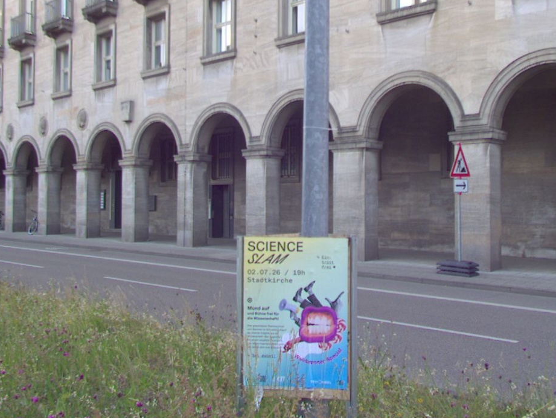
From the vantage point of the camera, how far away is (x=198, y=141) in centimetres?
2182

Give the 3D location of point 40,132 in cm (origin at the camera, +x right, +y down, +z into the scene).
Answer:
(-1155, -362, 2922)

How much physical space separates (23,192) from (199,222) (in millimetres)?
14648

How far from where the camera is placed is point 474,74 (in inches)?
573

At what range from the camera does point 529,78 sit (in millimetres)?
14372

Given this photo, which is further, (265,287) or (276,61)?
(276,61)

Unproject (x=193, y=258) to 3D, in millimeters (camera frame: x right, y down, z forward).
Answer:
(-2637, 1501, 18894)

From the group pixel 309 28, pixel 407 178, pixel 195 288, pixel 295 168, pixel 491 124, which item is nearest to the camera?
pixel 309 28

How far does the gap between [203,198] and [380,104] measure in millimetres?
8179

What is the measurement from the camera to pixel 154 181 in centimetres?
2895

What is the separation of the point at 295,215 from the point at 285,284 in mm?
10038

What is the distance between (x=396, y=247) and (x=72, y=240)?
14788 mm

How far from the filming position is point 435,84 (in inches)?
596

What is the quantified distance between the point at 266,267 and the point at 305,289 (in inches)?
179

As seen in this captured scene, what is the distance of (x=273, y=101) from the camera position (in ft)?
62.4

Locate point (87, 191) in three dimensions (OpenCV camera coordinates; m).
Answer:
(-8.40, -0.77, 26.68)

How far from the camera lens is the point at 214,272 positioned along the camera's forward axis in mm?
15420

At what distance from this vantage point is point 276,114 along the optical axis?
19.0 m

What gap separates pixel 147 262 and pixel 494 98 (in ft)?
34.8

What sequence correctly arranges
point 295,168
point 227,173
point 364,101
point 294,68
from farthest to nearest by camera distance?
point 227,173, point 295,168, point 294,68, point 364,101

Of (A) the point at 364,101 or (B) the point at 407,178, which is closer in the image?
(A) the point at 364,101

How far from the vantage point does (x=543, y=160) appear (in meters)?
16.8

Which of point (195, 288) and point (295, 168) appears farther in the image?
point (295, 168)
